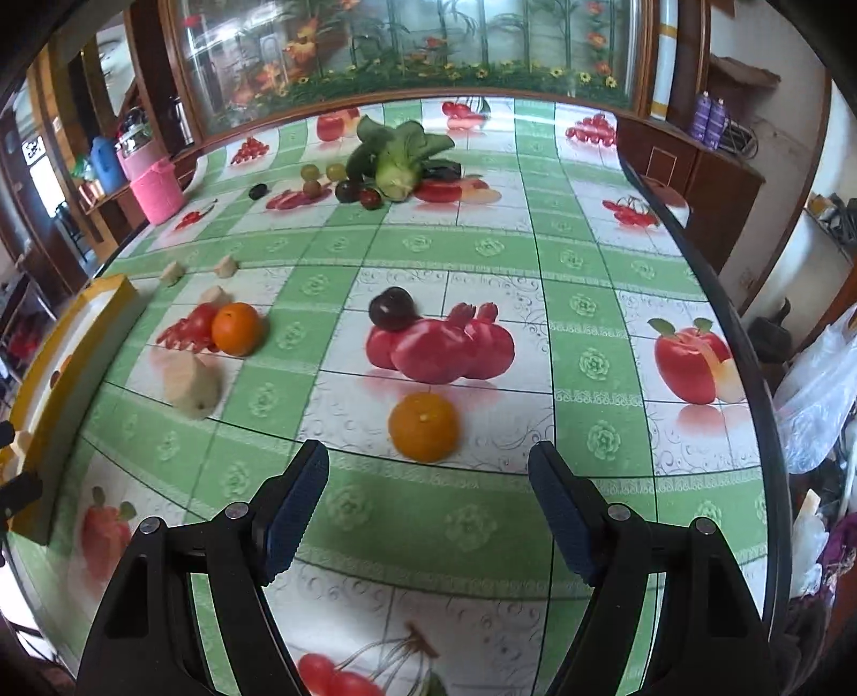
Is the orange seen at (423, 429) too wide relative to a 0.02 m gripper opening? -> yes
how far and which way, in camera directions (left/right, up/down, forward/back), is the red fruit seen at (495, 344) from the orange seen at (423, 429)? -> right 0.042 m, up 0.039 m and forward 0.050 m
